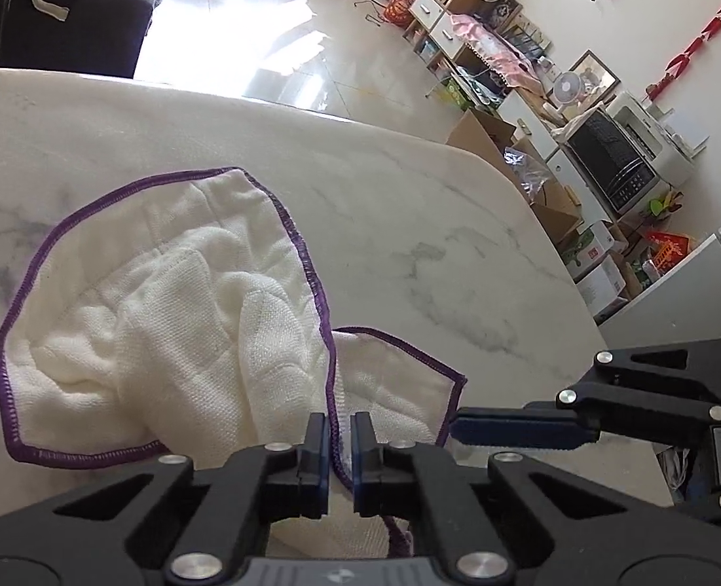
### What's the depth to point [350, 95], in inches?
87.5 in

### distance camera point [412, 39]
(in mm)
3172 mm

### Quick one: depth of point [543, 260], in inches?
19.2 in

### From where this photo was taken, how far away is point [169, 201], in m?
0.269 m

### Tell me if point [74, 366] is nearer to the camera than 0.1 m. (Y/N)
N

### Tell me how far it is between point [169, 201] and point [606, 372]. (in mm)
254 mm

